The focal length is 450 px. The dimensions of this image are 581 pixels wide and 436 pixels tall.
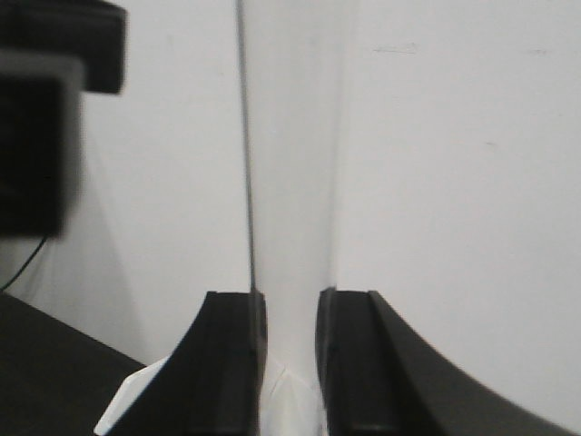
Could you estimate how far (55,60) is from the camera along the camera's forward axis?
120mm

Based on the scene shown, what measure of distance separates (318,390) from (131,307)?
914mm

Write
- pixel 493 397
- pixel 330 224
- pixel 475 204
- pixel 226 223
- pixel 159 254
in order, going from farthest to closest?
pixel 159 254, pixel 226 223, pixel 330 224, pixel 475 204, pixel 493 397

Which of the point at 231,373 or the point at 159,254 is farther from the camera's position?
the point at 159,254

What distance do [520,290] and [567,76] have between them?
0.929 ft

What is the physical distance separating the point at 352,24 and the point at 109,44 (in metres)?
0.608

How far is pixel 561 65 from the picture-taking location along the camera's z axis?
57.4cm

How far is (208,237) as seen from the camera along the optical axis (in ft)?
2.748

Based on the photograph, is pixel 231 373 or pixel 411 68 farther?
pixel 411 68

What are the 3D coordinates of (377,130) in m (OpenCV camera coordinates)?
(0.130, -0.114, 0.683)

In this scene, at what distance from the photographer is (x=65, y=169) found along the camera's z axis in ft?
0.415

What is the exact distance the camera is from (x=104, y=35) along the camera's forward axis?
0.474 ft

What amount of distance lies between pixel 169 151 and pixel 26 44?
0.742 meters

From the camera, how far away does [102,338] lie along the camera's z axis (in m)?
0.977

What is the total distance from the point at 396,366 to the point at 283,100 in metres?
0.519

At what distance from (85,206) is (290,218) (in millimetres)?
656

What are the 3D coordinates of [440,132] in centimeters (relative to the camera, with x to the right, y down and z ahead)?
(21.3, -10.4, 64.3)

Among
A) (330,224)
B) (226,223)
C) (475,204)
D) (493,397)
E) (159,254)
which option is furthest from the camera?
(159,254)

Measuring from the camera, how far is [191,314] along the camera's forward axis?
0.866 m

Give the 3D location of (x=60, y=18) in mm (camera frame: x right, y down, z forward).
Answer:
(-72, -58, 140)

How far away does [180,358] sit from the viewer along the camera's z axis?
8.5 centimetres

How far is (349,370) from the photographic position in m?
0.084

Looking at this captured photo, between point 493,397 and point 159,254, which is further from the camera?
point 159,254
